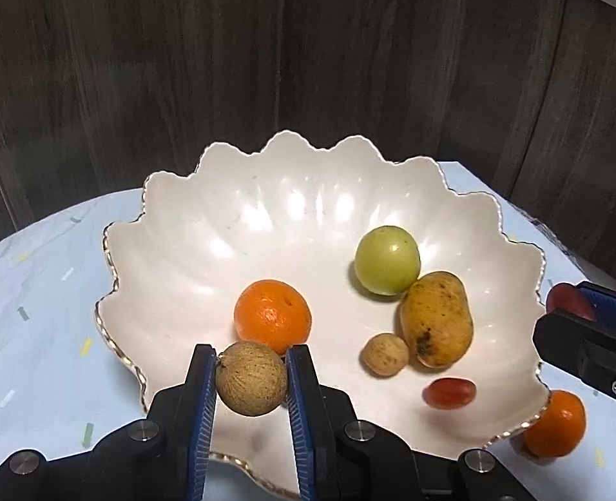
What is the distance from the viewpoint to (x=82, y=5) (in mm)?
283

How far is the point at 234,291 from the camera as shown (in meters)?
0.274

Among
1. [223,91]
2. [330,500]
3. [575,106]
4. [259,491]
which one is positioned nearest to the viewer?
[330,500]

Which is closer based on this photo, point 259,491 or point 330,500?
point 330,500

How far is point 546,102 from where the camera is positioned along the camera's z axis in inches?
14.83

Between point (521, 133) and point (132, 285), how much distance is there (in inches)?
17.59

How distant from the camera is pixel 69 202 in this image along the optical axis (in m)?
0.381

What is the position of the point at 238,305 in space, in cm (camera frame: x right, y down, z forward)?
(-4.0, 3.1, 22.2)

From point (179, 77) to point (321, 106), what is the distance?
226 millimetres

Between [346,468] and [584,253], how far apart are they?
0.508m

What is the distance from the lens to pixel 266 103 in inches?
23.40

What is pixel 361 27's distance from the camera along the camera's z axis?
0.465 m

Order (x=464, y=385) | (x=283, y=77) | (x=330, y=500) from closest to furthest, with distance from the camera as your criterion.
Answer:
(x=330, y=500) → (x=464, y=385) → (x=283, y=77)

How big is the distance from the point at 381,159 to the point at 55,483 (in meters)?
0.317

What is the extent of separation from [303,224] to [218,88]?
285 millimetres

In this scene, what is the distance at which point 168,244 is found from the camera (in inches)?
9.97

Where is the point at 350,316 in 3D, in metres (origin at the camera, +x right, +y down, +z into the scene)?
(0.030, 0.045, 0.268)

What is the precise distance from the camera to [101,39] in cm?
32.1

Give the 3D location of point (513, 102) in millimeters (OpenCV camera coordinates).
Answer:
(250, -172, 402)

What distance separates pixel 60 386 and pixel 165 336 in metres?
0.078

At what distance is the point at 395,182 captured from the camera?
0.326m

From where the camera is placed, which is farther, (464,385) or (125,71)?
(125,71)

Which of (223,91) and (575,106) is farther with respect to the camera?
(223,91)
